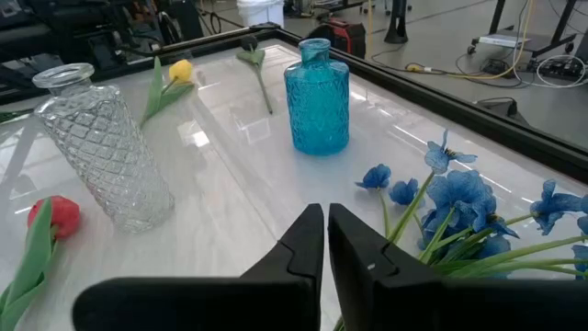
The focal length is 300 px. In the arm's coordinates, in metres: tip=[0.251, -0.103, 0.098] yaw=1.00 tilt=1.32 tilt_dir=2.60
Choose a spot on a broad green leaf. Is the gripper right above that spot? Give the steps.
Broad green leaf: pixel (38, 249)
Spot straight below the gripper: below the image
Offset right in the image ≈ -0.216 m
Offset up in the image ≈ 0.064 m
Image right, in the arm's axes = (cos(yaw), sin(yaw)) = (cos(1.00), sin(1.00)) = (0.540, 0.841)
Image up, in the arm's axes = (-sin(yaw), cos(yaw)) = (-0.841, 0.540)
Move = offset right × image right + offset up × image up = -0.216 × (0.540, 0.841) + 0.064 × (-0.841, 0.540) = (-0.170, -0.147) m
Goal = tip + move = (0.251, -0.103) + (-0.170, -0.147) = (0.081, -0.250) m
Distance to move = √((-0.170)² + (-0.147)²) = 0.225 m
Lined up (within 0.02 m)? 0.225 ≥ 0.02, so no
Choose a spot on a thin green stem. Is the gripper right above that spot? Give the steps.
Thin green stem: pixel (384, 208)
Spot straight below the gripper: below the image
Offset right in the image ≈ 0.051 m
Offset up in the image ≈ 0.107 m
Image right, in the arm's axes = (cos(yaw), sin(yaw)) = (cos(1.00), sin(1.00)) = (0.540, 0.841)
Image up, in the arm's axes = (-sin(yaw), cos(yaw)) = (-0.841, 0.540)
Move = offset right × image right + offset up × image up = 0.051 × (0.540, 0.841) + 0.107 × (-0.841, 0.540) = (-0.062, 0.101) m
Goal = tip + move = (0.251, -0.103) + (-0.062, 0.101) = (0.189, -0.002) m
Distance to move = √((-0.062)² + 0.101²) = 0.119 m
Lined up (within 0.02 m)? 0.119 ≥ 0.02, so no
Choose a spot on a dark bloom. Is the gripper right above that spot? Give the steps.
Dark bloom: pixel (377, 178)
Spot straight below the gripper: below the image
Offset right in the image ≈ 0.051 m
Offset up in the image ≈ 0.136 m
Image right, in the arm's axes = (cos(yaw), sin(yaw)) = (cos(1.00), sin(1.00)) = (0.540, 0.841)
Image up, in the arm's axes = (-sin(yaw), cos(yaw)) = (-0.841, 0.540)
Move = offset right × image right + offset up × image up = 0.051 × (0.540, 0.841) + 0.136 × (-0.841, 0.540) = (-0.087, 0.116) m
Goal = tip + move = (0.251, -0.103) + (-0.087, 0.116) = (0.164, 0.013) m
Distance to move = √((-0.087)² + 0.116²) = 0.145 m
Lined up (within 0.02 m)? 0.145 ≥ 0.02, so no
